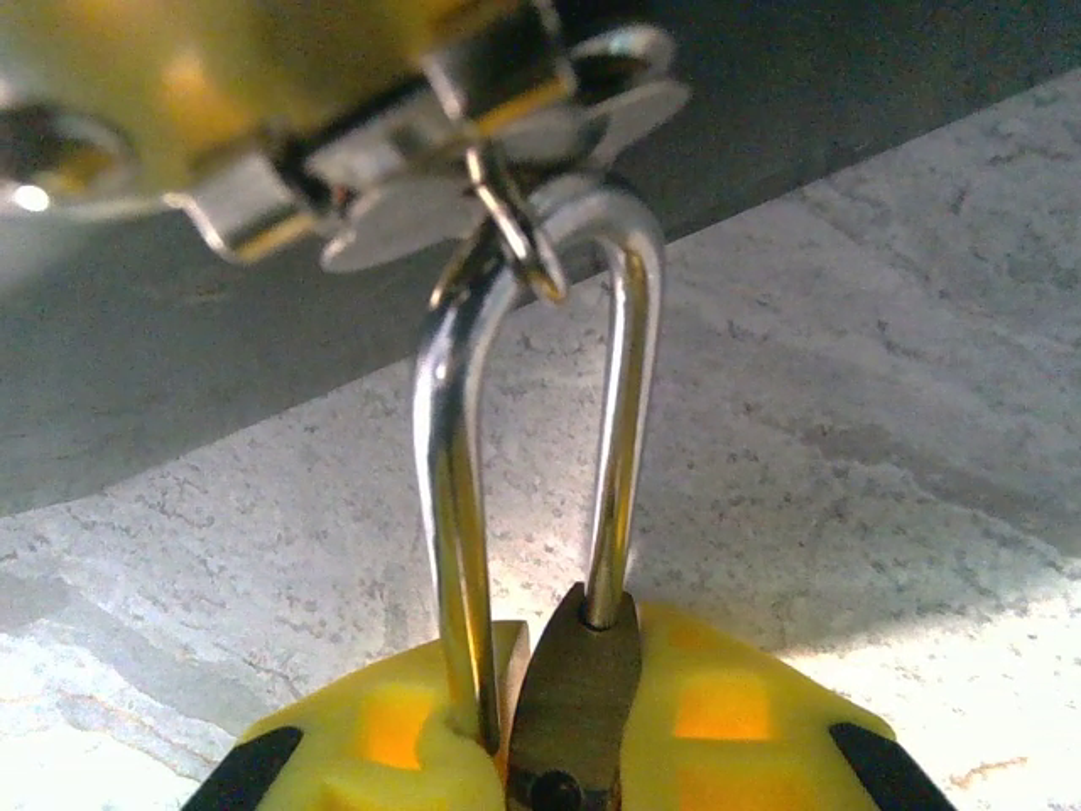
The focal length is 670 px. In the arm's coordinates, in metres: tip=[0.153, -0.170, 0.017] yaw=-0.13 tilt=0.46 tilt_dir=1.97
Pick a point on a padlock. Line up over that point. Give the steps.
Padlock: at (440, 440)
Where the gripper would land: (558, 656)
Error right in the image ≈ 0.002 m
Error up in the image ≈ 0.034 m
Image right, in the arm's axes = (cos(yaw), sin(yaw)) = (cos(-0.13), sin(-0.13)) = (0.992, -0.130)
Image up, in the arm's axes = (-sin(yaw), cos(yaw)) = (0.130, 0.992)
Move = error right × image right + error up × image up = 0.002 × (0.992, -0.130) + 0.034 × (0.130, 0.992) = (0.006, 0.033) m
New position = tip + move = (0.153, -0.170) + (0.006, 0.033) = (0.159, -0.137) m
Length of the move = √(0.006² + 0.033²) = 0.034 m
Lined up before the move (within 0.02 m)? 0.034 ≥ 0.02, so no
